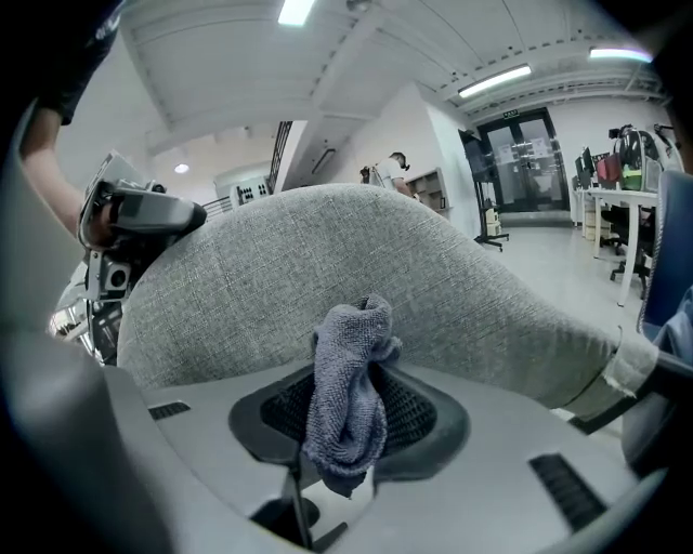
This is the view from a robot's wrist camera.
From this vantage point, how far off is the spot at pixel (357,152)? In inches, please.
about 123.6 inches
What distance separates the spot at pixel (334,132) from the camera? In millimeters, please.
about 2839 millimeters
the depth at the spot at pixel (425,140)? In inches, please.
about 77.0 inches
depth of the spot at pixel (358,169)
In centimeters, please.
about 334.1 centimeters
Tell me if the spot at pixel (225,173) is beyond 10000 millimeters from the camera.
no
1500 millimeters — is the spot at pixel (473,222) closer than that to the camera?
no
